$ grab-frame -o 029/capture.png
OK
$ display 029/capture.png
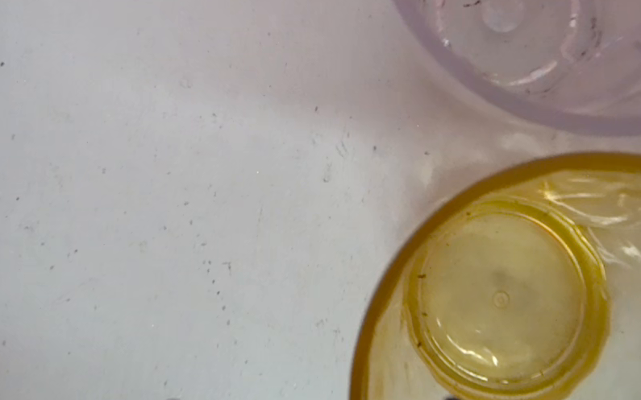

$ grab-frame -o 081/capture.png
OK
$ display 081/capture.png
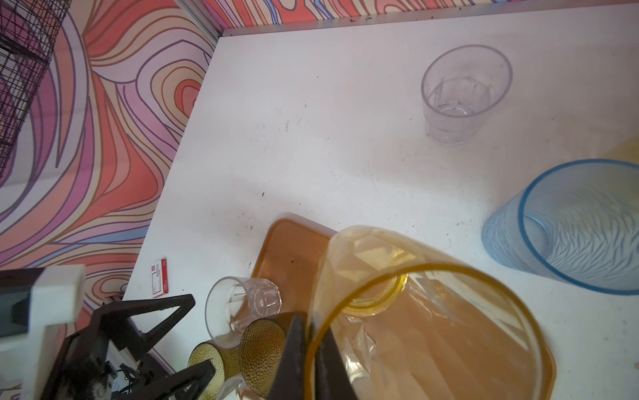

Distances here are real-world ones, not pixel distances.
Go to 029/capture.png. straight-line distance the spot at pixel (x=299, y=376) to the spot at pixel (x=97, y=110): 12 centimetres
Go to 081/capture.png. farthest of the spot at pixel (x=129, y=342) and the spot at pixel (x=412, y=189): the spot at pixel (x=412, y=189)
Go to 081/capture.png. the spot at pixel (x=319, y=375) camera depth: 6 centimetres
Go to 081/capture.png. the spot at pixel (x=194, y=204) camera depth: 51 centimetres
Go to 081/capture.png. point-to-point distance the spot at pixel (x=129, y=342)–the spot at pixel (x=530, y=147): 51 centimetres
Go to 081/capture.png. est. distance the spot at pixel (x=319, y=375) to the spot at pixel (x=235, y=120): 52 centimetres
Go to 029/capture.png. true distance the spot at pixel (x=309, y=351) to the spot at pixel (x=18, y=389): 11 centimetres
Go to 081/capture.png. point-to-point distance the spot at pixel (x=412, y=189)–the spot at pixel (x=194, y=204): 45 centimetres
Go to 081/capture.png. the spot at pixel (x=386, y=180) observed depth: 34 centimetres
